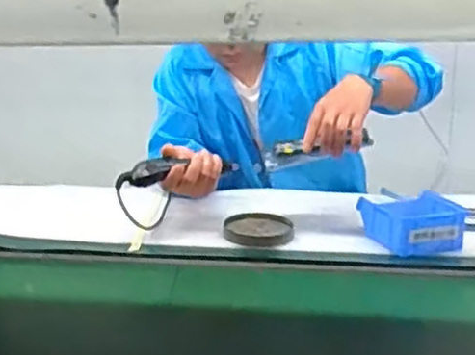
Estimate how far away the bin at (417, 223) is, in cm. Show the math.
Edges: (362, 225), (466, 215)
True size ≈ 16.6 cm
Size in the image = sqrt((466 - 362)^2 + (225 - 215)^2) = 104 px
Focal length ≈ 680 px
Distance = focal length * true size / size in the image = 680 * 16.6 / 104 = 108.5 cm
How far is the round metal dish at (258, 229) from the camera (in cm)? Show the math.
Edges: (222, 229), (294, 229)
True size ≈ 11.9 cm
Size in the image = 294 - 222 = 72 px
Distance = focal length * true size / size in the image = 680 * 11.9 / 72 = 112.4 cm
